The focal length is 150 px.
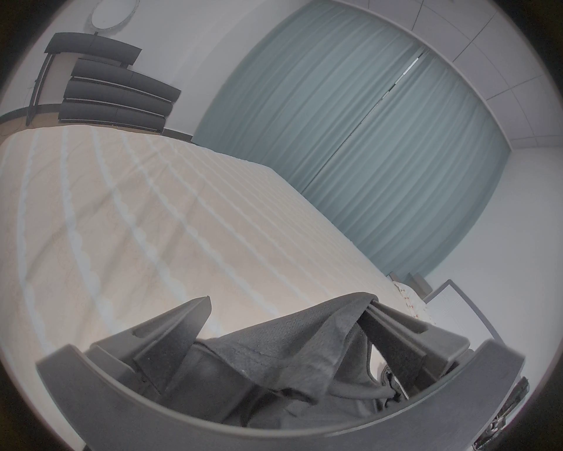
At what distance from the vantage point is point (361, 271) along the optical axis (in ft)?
2.221

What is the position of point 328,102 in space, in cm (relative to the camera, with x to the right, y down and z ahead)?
(45.4, -118.1, 117.5)

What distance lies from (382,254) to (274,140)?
1613 mm

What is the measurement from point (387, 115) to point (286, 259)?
163.2 cm

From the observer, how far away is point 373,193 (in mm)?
1272

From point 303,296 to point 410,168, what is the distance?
1586 millimetres

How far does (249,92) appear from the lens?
1.364 m

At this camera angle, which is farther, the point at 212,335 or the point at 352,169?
the point at 352,169

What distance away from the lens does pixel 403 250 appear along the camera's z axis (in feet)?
4.258

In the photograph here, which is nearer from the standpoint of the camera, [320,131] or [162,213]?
[162,213]

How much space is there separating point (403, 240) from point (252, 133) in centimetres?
193.3

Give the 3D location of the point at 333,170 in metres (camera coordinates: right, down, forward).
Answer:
(0.493, -0.517, 1.335)

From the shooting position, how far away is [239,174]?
0.574 metres

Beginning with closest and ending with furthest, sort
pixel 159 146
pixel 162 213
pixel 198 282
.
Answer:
pixel 198 282 → pixel 162 213 → pixel 159 146

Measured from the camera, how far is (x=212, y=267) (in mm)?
194

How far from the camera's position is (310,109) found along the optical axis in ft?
4.083

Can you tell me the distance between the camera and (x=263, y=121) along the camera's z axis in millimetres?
1415

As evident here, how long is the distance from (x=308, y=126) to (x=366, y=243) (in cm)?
128.7

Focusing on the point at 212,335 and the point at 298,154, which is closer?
the point at 212,335

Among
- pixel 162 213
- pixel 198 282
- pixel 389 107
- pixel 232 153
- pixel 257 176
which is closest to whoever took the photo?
pixel 198 282

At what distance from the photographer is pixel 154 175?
23.5 centimetres

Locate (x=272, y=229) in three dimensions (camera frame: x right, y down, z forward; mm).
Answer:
(-23, 10, 399)

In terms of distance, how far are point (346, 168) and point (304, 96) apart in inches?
33.04
